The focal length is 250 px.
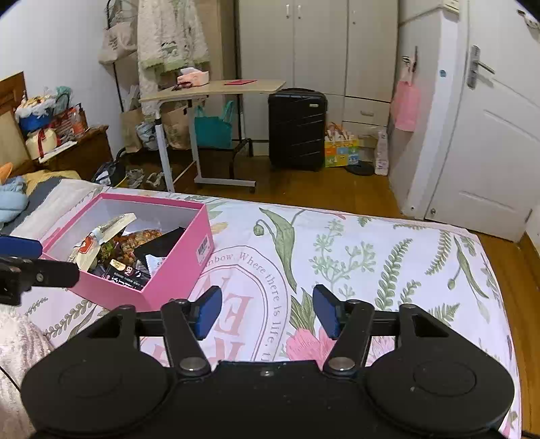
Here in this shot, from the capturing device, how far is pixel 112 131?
152.3 cm

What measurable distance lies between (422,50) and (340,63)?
0.60m

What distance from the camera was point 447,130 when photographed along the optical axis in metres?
0.89

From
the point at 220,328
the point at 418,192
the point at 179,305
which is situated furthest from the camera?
the point at 418,192

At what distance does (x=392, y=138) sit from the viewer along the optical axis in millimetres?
1449

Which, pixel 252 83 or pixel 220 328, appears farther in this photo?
pixel 252 83

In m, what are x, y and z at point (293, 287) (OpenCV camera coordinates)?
(0.046, 0.092, 0.421)

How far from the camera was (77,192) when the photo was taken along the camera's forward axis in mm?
726

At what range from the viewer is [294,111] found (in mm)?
1371

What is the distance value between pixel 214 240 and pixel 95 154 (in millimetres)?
1121

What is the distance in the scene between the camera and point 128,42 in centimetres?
111.5

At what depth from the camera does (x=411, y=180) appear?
1.16 metres

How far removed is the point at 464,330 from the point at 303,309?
0.30 meters

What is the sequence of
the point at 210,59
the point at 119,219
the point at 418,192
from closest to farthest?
1. the point at 119,219
2. the point at 418,192
3. the point at 210,59

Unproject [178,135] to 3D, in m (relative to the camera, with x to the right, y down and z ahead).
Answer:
(-0.579, -0.641, 1.480)

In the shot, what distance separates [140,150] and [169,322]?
2.03 m

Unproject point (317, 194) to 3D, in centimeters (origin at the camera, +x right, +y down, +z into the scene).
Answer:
(29.5, -23.1, 144.1)

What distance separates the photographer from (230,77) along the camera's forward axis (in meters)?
1.53

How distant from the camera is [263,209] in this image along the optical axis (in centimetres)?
60.9

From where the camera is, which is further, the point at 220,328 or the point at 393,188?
the point at 393,188

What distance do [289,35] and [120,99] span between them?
4.351 feet

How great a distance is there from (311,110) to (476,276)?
1272 millimetres

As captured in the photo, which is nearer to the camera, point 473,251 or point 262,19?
point 473,251
